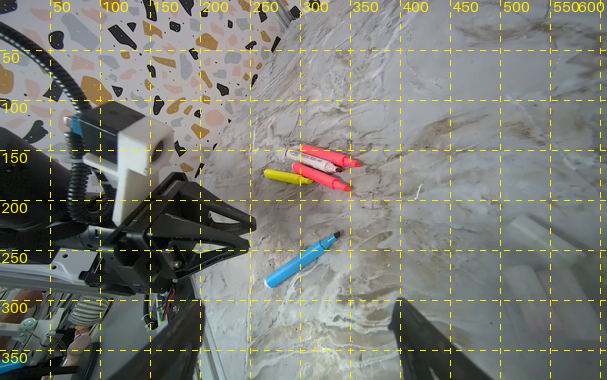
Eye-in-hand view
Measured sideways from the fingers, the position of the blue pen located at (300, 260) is 5 millimeters right.
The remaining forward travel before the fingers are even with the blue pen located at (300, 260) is 139 millimeters.
